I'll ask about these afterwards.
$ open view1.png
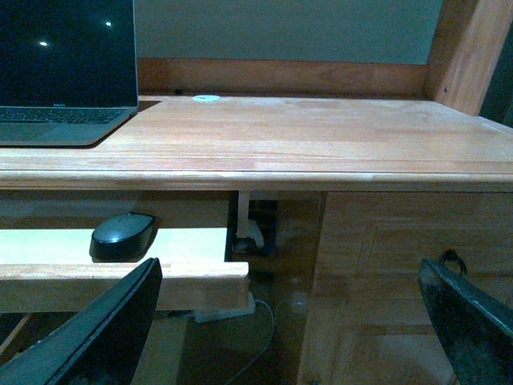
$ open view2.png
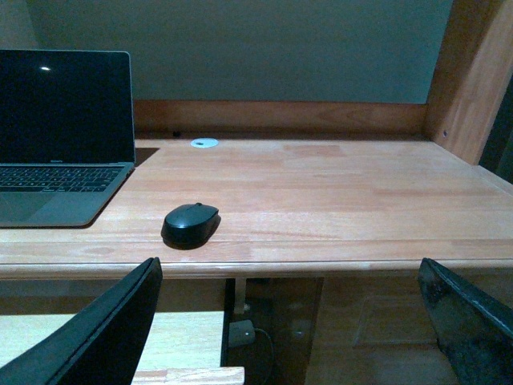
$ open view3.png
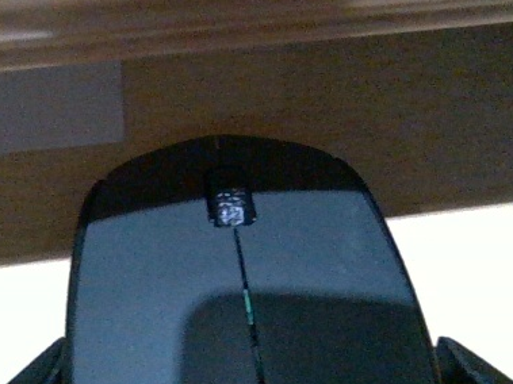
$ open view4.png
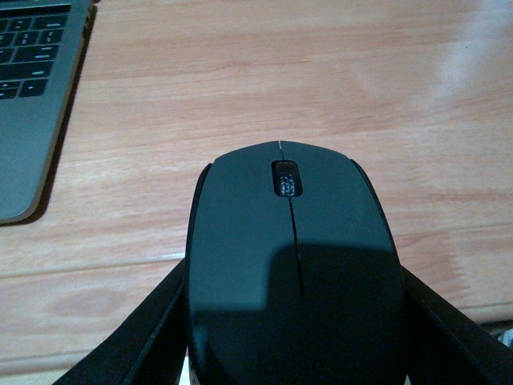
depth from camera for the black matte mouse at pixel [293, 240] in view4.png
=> The camera is 8.1 cm from the black matte mouse at pixel [293, 240] in view4.png.
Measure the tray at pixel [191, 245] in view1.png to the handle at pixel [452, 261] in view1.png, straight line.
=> Somewhere around 36.2 cm.
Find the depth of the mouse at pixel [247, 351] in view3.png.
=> I'd estimate 8.0 cm.
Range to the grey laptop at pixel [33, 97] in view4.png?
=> Its depth is about 19.9 cm.
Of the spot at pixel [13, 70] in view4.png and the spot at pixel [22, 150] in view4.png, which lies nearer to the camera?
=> The spot at pixel [22, 150] in view4.png is closer.
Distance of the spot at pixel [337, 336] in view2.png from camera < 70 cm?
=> yep
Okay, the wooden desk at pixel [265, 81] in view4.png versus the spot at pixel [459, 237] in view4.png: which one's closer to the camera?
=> Closer: the spot at pixel [459, 237] in view4.png
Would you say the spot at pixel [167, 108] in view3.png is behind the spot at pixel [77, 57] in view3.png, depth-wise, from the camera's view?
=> yep
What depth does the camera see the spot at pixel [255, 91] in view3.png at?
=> About 13.6 cm from the camera.
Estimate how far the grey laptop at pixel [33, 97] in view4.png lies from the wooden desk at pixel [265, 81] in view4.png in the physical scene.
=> Best guess: 14.9 cm.
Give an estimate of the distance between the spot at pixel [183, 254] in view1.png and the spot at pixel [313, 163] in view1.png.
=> Looks like 19.3 cm.
